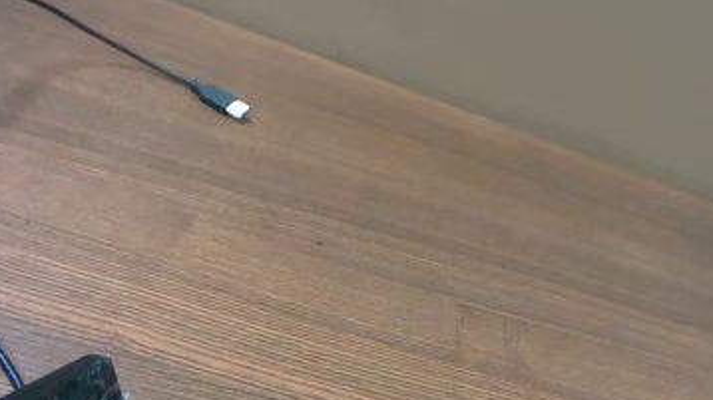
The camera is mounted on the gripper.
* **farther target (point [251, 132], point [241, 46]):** point [241, 46]
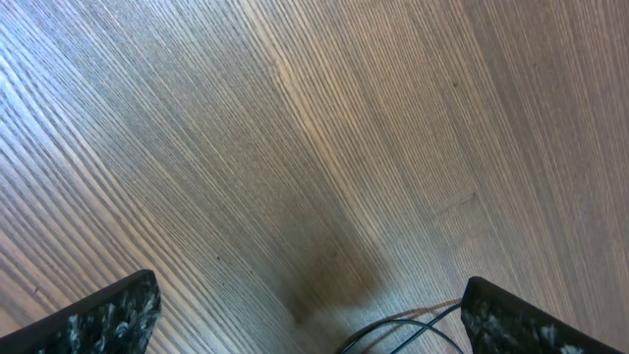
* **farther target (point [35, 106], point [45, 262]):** point [45, 262]
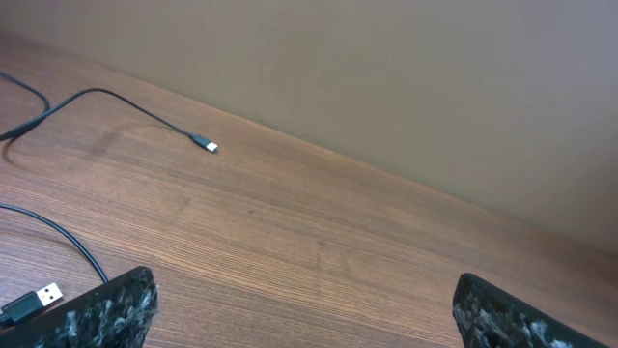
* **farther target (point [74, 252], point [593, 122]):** point [593, 122]
